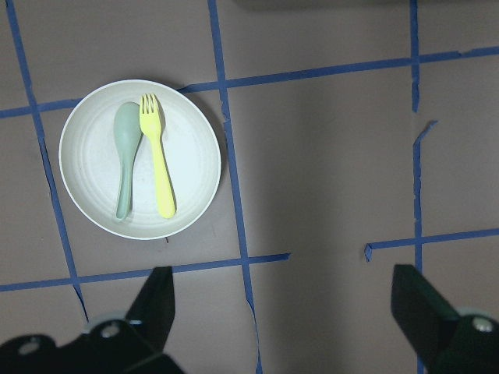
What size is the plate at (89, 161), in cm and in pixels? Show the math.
Real size ≈ 19.8 cm
Opposite edges: (81, 101), (197, 218)
Size in pixels = sqrt((197 - 81)^2 + (218 - 101)^2) = 165 px
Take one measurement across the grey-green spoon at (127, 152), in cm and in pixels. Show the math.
Real size ≈ 14.4 cm
Opposite edges: (127, 102), (127, 213)
Size in pixels = 213 - 102 = 111 px
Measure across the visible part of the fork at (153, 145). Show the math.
Real size ≈ 15.8 cm
Opposite edges: (145, 94), (166, 218)
Size in pixels = sqrt((166 - 145)^2 + (218 - 94)^2) = 126 px
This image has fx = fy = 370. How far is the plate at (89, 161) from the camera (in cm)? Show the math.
Depth = focal length * real size / size in pixels = 370 * 19.8 / 165 = 44.4 cm
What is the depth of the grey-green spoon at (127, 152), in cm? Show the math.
Depth = focal length * real size / size in pixels = 370 * 14.4 / 111 = 48.0 cm
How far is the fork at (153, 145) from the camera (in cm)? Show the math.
Depth = focal length * real size / size in pixels = 370 * 15.8 / 126 = 46.4 cm
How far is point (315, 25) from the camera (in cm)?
43.7
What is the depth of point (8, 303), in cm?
51.6
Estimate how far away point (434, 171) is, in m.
0.48
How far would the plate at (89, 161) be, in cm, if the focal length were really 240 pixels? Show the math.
Depth = focal length * real size / size in pixels = 240 * 19.8 / 165 = 28.8 cm
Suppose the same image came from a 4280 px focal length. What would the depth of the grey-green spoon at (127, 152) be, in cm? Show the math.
Depth = focal length * real size / size in pixels = 4280 * 14.4 / 111 = 555.2 cm
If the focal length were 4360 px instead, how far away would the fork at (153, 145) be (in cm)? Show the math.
Depth = focal length * real size / size in pixels = 4360 * 15.8 / 126 = 546.7 cm
